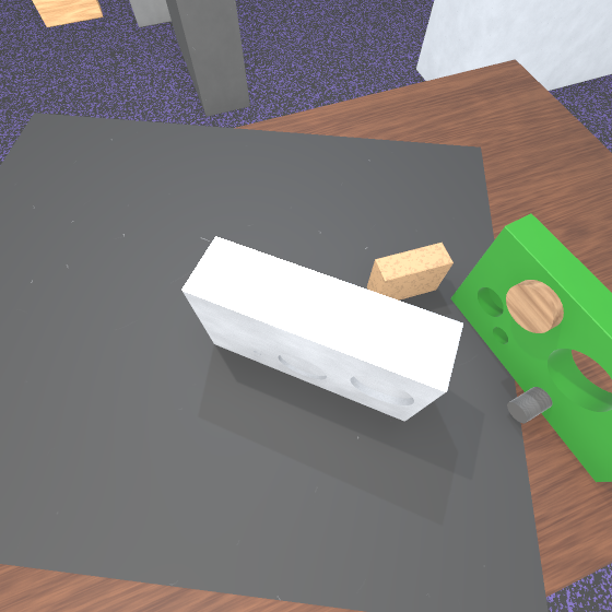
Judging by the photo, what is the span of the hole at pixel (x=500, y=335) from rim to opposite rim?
1.5 cm.
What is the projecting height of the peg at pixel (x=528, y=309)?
0.9 cm.
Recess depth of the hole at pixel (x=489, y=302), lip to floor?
1.2 cm.
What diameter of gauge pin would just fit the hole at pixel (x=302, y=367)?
3.9 cm.
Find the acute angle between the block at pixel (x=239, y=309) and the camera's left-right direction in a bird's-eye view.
22 degrees.
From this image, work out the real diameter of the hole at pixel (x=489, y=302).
2.6 cm.
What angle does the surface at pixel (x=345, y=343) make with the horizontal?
0 degrees.
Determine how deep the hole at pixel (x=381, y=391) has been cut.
0.5 cm.
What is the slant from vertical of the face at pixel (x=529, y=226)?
90 degrees.
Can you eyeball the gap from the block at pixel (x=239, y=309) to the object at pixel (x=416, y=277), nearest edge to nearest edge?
4.2 cm.
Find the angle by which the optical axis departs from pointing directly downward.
26 degrees.
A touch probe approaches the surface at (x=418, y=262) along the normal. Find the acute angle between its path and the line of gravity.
0 degrees.
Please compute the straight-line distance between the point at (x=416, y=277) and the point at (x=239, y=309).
15.6 cm.
